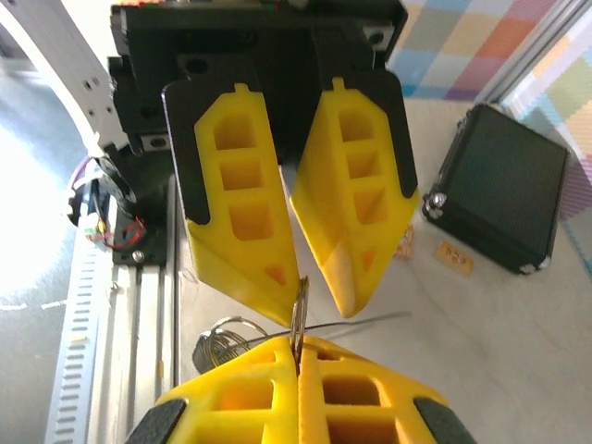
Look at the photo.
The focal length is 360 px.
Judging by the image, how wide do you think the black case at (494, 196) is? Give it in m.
About 0.209m across.
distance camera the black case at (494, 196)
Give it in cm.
About 60.2cm from the camera.
